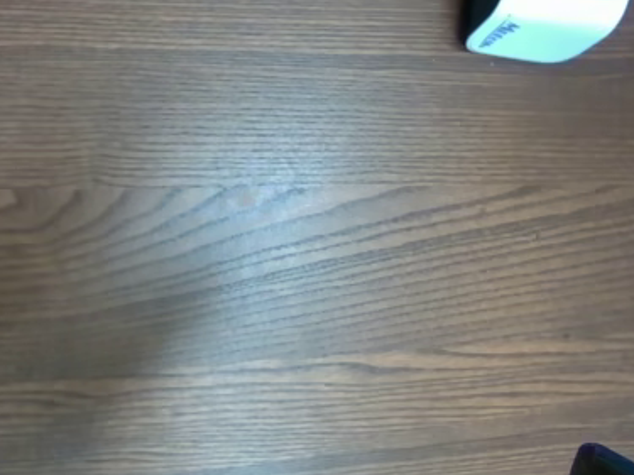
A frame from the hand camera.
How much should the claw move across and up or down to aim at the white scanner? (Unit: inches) right 6.7 inches; up 2.8 inches
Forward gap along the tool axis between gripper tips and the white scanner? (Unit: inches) approx. 12.4 inches
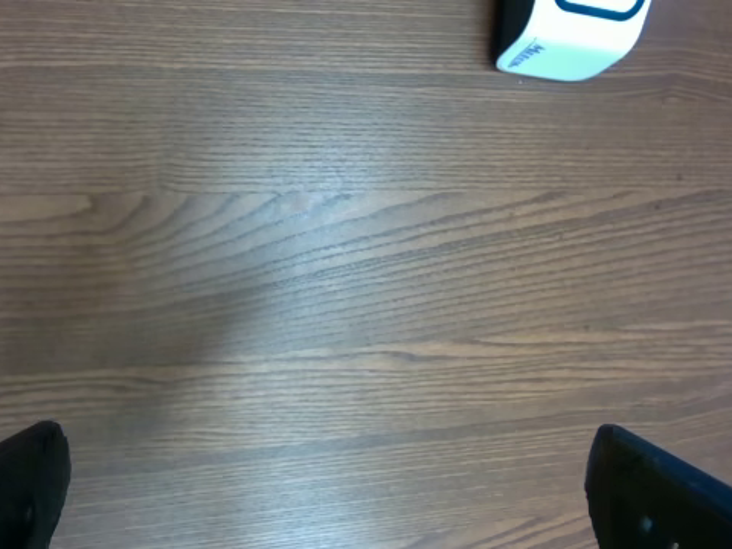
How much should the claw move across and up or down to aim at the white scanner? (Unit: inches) right 6.8 inches; up 2.7 inches
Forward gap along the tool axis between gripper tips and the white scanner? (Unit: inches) approx. 12.4 inches
